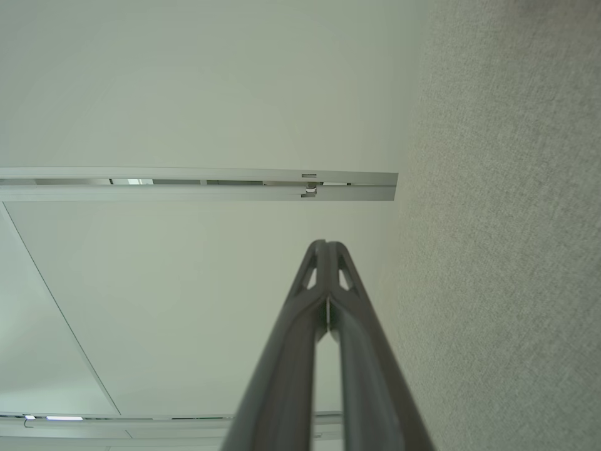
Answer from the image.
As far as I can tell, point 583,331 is 131 millimeters from the camera.
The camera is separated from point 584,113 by 129 millimeters.
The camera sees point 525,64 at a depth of 164 millimeters.
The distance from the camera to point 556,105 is 144 millimeters.
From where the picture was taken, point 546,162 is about 151 millimeters away.
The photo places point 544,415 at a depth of 154 millimeters.
